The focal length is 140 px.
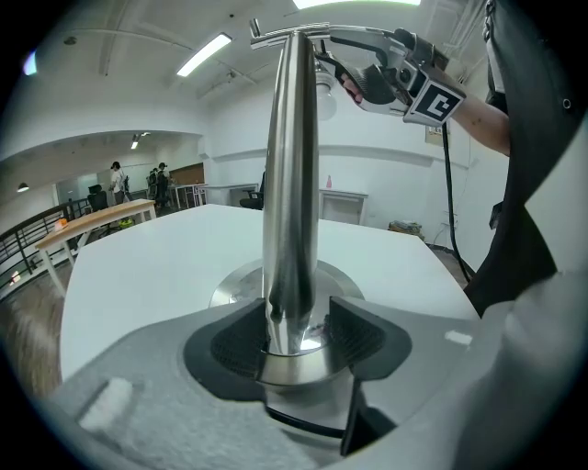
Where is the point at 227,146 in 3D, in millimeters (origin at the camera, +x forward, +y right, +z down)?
(2880, -1671, -2061)

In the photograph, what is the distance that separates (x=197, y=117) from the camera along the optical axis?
99.34 inches

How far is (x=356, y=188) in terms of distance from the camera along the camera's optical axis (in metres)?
2.16

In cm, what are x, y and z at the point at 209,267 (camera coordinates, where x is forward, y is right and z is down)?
(21.2, -15.0, 6.5)

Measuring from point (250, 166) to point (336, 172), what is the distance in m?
1.94

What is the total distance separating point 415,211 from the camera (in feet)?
6.04

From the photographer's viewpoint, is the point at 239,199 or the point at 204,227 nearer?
the point at 204,227

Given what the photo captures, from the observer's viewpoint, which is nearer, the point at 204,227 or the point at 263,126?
the point at 204,227

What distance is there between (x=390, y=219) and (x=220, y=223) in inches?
98.20

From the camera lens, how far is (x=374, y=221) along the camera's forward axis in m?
2.21

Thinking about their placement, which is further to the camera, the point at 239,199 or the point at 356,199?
the point at 239,199

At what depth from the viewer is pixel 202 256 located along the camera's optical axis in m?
0.24

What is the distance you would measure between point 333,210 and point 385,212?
0.93 metres

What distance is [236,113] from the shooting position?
97.24 inches

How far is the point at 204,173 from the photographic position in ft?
11.52

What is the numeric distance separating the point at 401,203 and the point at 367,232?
87.75 inches

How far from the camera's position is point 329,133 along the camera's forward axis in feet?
6.55

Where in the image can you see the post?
(290, 184)
